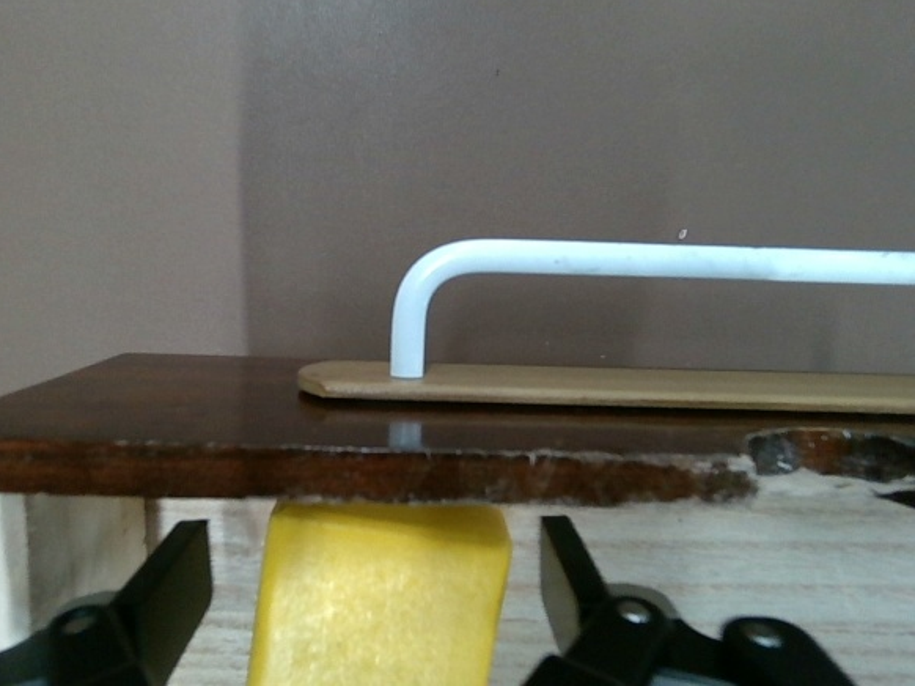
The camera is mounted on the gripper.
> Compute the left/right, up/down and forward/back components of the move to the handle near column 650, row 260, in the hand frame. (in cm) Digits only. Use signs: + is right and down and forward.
[+5.9, -7.4, -3.2]
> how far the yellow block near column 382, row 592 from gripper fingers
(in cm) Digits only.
4.9
